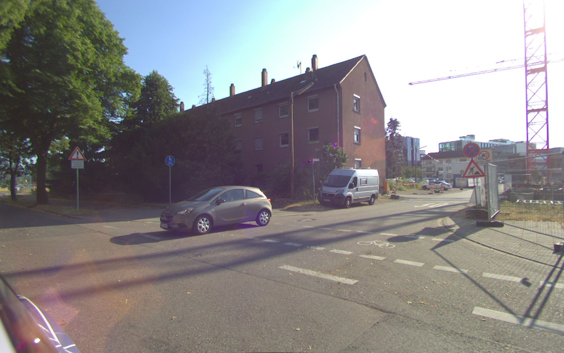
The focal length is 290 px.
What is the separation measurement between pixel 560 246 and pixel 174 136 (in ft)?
66.6

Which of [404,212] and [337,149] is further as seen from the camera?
[337,149]

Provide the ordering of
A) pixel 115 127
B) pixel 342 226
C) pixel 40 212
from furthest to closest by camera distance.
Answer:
pixel 115 127 → pixel 40 212 → pixel 342 226

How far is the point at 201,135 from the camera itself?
2025cm

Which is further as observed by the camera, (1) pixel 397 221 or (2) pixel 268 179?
(2) pixel 268 179

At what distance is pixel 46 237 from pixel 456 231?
38.3 feet

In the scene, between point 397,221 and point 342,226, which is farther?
point 397,221

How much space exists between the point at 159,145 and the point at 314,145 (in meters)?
12.5

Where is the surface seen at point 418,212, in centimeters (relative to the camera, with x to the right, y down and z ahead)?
(702, 179, 1467)

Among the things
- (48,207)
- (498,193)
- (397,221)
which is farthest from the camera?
(48,207)

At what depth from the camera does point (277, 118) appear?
28505 millimetres

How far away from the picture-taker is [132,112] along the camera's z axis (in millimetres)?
26961

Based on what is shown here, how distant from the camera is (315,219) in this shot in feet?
39.9

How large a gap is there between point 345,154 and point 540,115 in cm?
2714

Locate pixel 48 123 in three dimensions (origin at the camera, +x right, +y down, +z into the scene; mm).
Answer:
(-18566, -4060, 23709)

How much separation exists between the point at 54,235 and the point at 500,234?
12.6 m

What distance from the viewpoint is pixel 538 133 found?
33.2m

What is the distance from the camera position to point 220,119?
69.9ft

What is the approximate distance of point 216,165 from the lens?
800 inches

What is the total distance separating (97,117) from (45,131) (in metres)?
3.94

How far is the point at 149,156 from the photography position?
64.5 ft

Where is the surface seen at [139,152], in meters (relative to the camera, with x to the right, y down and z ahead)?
(-9.74, -1.57, 20.72)

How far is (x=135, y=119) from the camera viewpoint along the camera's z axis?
27.8 metres
